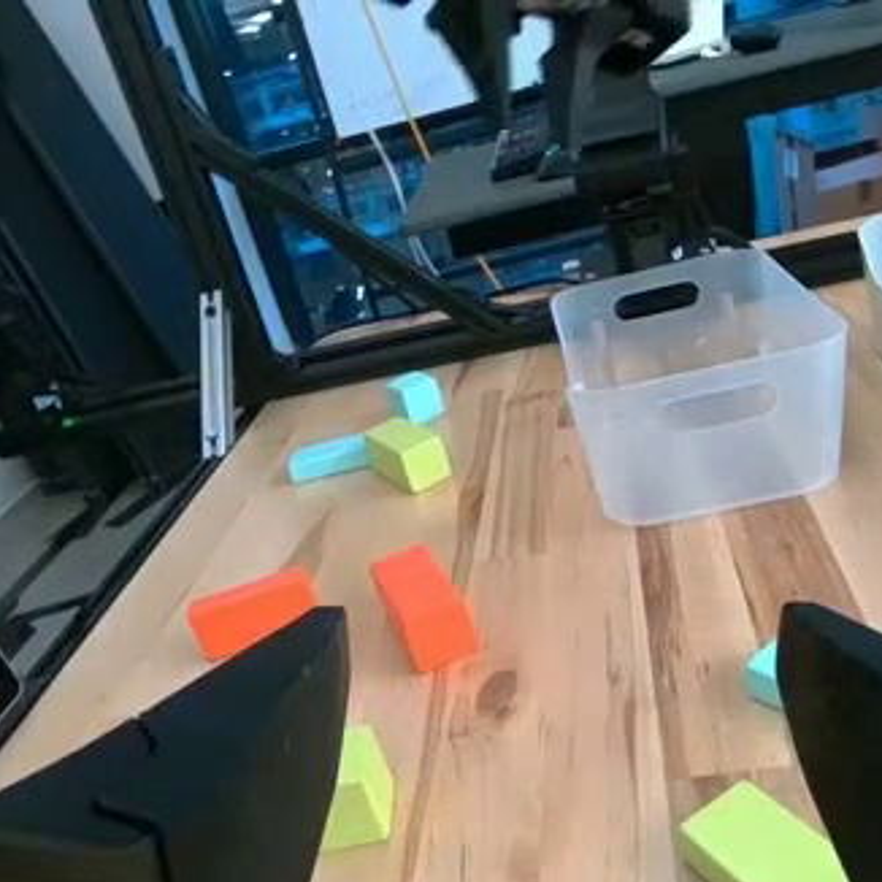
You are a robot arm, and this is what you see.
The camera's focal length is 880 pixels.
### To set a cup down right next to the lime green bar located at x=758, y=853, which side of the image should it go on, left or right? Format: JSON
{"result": "right"}

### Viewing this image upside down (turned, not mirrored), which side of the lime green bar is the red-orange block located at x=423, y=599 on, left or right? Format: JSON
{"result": "right"}

